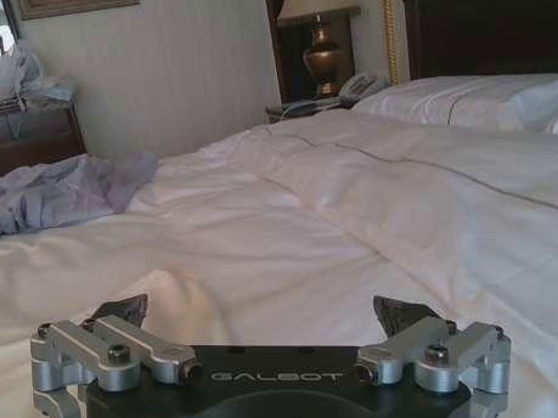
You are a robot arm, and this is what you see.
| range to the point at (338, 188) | 88cm |
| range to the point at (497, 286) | 51cm |
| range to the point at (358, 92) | 225cm |
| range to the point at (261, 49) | 368cm |
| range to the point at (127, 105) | 341cm |
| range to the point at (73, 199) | 111cm |
